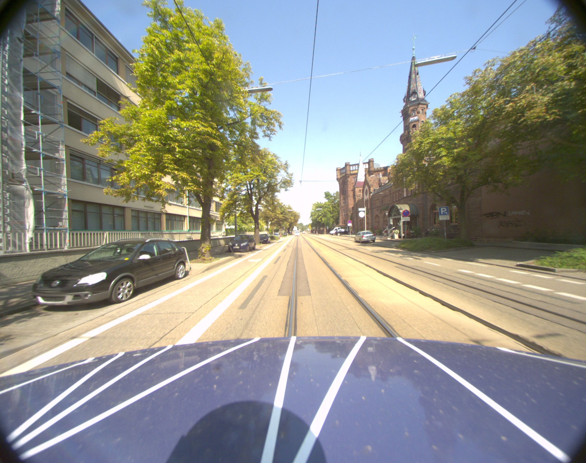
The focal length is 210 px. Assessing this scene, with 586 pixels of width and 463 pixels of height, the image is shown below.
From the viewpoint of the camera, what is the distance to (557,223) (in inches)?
609

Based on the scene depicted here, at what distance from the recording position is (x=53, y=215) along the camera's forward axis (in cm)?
1201

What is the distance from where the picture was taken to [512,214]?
54.5 ft

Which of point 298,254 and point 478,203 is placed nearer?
point 298,254

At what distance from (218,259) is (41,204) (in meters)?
9.34

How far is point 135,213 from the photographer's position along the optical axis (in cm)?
2361

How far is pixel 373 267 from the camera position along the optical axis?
29.7 ft

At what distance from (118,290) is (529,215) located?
25539mm

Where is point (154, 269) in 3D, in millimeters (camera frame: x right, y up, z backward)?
(-4230, -1088, -6226)

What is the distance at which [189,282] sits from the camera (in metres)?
7.74

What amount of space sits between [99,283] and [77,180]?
1974 cm

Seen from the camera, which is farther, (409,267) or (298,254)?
(298,254)

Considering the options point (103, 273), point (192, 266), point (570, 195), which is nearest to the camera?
point (103, 273)

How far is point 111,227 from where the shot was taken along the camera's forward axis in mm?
20607

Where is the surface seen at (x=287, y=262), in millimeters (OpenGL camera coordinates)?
(-339, -1544, -11080)

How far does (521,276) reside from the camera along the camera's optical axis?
7.04 metres

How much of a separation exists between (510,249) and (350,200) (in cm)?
5537

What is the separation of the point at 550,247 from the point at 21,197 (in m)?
30.0

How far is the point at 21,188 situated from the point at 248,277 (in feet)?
41.7

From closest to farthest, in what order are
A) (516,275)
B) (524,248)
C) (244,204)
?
(516,275)
(524,248)
(244,204)

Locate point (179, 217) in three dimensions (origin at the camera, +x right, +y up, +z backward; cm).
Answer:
(-1799, 250, -3236)

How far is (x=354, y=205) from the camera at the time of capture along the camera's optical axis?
54257 millimetres

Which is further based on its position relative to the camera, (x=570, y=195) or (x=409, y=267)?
(x=570, y=195)
